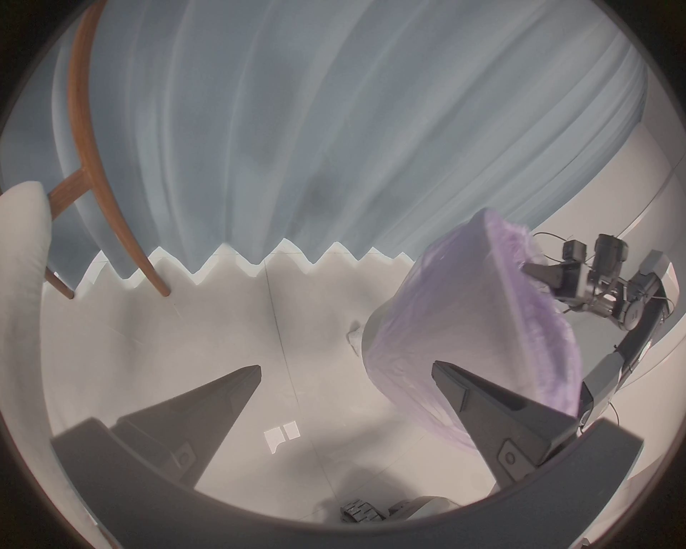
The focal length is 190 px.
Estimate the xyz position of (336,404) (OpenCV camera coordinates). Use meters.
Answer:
(-0.020, 0.374, 0.463)

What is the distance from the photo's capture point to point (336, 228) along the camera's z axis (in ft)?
1.628

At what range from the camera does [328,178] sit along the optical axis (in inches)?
16.74

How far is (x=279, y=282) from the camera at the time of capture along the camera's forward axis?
575 millimetres

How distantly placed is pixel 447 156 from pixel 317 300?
0.583 meters

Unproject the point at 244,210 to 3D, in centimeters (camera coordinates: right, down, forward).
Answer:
(-22.4, -14.6, 37.8)

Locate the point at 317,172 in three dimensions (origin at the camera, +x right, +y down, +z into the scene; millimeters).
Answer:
(-65, -256, 426)

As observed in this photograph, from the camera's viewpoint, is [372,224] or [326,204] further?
[372,224]

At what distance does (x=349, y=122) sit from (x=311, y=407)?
700 millimetres

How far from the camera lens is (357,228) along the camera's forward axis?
674 mm

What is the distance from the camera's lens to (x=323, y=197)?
462 mm

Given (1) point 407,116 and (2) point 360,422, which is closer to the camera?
(1) point 407,116

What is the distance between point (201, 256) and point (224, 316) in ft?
0.570

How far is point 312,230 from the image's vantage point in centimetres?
54.6

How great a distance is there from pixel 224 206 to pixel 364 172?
1.135 ft

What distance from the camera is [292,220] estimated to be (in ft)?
1.817

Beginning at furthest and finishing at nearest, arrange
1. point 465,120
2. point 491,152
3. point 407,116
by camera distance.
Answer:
point 491,152
point 465,120
point 407,116

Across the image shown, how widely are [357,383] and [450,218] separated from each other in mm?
772

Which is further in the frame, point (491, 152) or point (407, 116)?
point (491, 152)

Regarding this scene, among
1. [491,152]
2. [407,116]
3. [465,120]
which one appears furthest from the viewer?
[491,152]

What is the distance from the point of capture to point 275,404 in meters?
0.395

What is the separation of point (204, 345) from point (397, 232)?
778 mm

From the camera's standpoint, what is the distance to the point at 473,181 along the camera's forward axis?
512mm
